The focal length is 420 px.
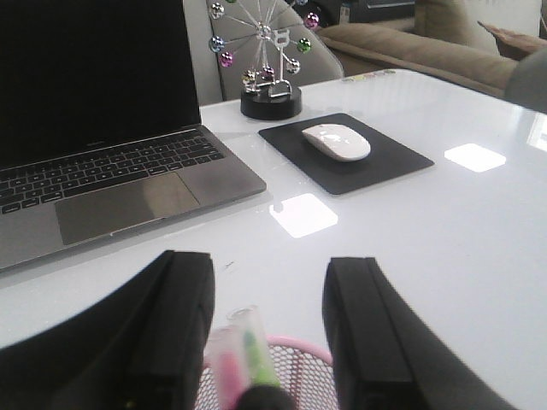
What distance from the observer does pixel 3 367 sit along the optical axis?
0.065 m

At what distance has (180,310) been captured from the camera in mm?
91

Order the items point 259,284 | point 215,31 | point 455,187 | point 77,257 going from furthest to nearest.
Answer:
1. point 215,31
2. point 455,187
3. point 77,257
4. point 259,284

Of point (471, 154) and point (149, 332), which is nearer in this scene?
point (149, 332)

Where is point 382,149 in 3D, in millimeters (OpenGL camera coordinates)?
(152, 52, -590)

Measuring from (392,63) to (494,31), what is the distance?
31.7cm

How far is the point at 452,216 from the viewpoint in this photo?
0.454 meters

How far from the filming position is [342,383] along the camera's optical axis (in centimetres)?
8.8

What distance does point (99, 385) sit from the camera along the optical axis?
0.223 feet

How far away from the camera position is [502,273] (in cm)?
38.0

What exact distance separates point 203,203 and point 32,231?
0.171 meters

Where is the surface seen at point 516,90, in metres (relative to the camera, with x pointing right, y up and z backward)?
(0.562, 0.220, -0.980)

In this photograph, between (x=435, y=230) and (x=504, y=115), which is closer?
(x=435, y=230)

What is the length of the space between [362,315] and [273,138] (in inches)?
21.36

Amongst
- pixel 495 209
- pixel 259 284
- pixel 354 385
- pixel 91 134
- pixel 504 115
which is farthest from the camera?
pixel 504 115

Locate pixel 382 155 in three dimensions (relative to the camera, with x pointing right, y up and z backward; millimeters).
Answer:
(148, 41, -572)

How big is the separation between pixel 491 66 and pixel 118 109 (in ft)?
3.320

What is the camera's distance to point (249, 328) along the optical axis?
0.196 meters

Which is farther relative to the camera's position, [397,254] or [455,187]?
[455,187]

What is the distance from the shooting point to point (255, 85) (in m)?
0.696

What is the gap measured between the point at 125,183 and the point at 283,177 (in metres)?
0.191

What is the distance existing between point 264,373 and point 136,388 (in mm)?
121

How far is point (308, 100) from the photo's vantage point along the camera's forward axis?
2.506 feet
